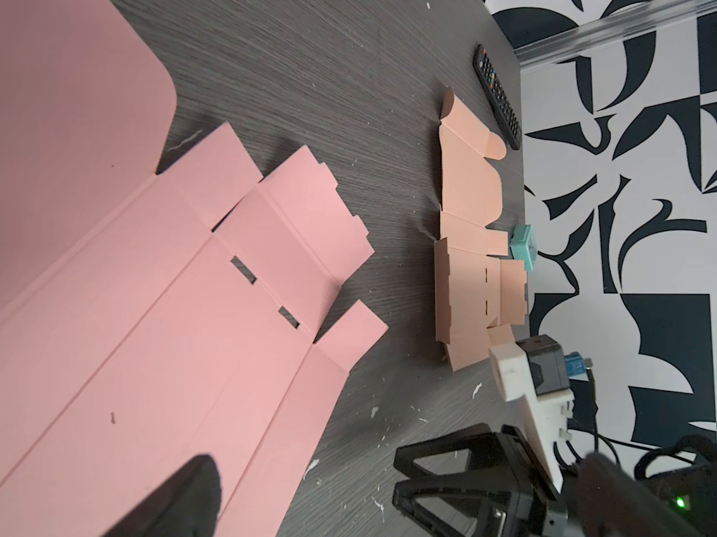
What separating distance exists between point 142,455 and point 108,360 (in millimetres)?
47

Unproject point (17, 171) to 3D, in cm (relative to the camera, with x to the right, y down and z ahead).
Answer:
(-13.2, -3.6, 16.0)

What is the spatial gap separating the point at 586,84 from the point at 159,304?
84.1 centimetres

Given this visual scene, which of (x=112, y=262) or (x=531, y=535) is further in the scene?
(x=531, y=535)

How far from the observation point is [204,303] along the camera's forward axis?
0.216 meters

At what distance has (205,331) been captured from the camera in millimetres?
216

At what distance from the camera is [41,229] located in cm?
16.5

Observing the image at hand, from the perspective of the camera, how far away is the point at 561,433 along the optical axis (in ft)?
0.837

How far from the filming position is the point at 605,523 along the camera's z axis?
0.079 meters

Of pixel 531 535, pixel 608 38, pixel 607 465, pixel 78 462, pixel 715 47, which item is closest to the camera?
pixel 607 465

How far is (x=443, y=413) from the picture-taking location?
1.403 feet

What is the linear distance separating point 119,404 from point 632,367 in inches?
31.27

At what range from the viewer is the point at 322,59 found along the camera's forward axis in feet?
0.956

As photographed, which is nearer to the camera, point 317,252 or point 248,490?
point 248,490

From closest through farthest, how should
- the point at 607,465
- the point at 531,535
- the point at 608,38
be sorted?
the point at 607,465 < the point at 531,535 < the point at 608,38

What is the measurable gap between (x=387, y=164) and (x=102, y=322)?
25.3cm

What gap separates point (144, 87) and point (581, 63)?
82.3cm

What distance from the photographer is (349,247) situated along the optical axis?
1.011 ft

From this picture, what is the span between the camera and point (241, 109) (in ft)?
0.776

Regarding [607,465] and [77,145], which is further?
[77,145]

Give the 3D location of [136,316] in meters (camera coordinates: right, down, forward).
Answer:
(-0.104, 0.021, 0.191)

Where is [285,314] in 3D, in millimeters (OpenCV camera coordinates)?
(-47, 29, 257)

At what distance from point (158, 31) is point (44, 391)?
165 millimetres
